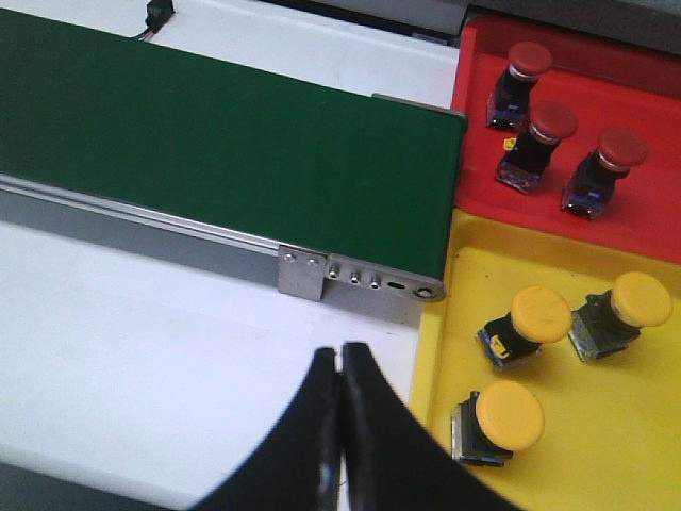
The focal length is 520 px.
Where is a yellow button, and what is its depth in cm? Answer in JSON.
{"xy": [509, 412], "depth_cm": 29.2}
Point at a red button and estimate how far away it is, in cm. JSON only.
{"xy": [528, 58], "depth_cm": 44.9}
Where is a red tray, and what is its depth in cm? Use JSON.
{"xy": [613, 84], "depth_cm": 55.6}
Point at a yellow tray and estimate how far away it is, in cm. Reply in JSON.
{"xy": [607, 452], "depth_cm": 35.9}
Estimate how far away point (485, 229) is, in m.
0.42
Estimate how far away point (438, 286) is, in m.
0.34
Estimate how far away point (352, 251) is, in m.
0.34
